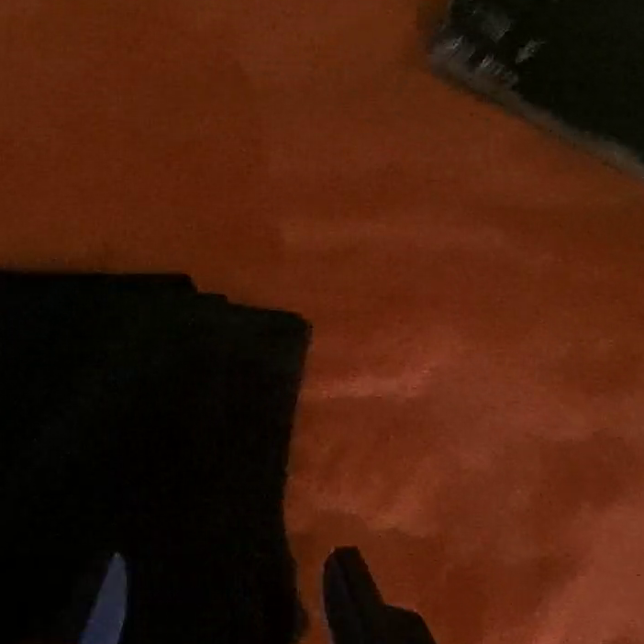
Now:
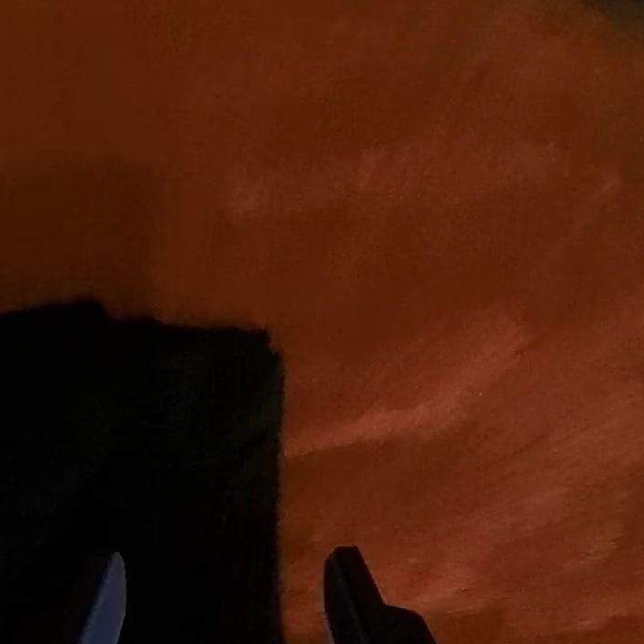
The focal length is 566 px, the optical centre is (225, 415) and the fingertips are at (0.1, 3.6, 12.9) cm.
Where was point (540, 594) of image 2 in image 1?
[473, 531]
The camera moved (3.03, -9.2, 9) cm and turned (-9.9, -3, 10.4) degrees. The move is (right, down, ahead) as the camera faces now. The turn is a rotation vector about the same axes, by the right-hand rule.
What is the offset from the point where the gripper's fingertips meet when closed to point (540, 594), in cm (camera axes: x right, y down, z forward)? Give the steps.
In image 1: (473, 531)
Lens distortion: too large to triangulate
Depth by eye: about 20.6 cm
Right of the camera: about 13.5 cm
Down from the camera: about 7.6 cm
From the fingertips = (right, down, depth) - fingertips = (13.5, 7.6, 20.6) - (0.1, 3.6, 12.9) = (13.4, 4.0, 7.7) cm
Is that point where the fingertips would close? no
